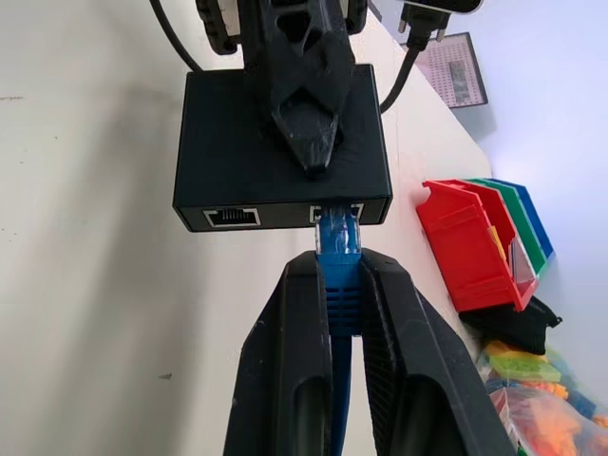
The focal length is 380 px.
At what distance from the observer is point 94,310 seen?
0.172 m

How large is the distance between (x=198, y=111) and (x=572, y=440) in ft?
1.355

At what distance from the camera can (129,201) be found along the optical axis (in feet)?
0.667

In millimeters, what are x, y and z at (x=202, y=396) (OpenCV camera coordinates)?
(-50, 88, 194)

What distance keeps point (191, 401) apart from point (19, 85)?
0.179 metres

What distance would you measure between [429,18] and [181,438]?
0.222 meters

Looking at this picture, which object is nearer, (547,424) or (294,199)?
(294,199)

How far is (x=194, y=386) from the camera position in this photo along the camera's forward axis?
19.2cm

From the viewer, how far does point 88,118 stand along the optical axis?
0.666 ft

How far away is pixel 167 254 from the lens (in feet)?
0.685

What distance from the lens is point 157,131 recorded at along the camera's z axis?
0.234 m

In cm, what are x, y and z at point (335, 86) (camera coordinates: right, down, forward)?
(1.0, -4.0, 10.5)

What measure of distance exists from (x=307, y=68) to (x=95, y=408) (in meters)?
0.161

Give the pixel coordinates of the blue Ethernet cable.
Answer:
(336,275)

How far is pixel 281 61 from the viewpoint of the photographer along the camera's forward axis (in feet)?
0.339

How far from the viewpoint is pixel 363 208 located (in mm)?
108

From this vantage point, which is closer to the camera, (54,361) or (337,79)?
(337,79)
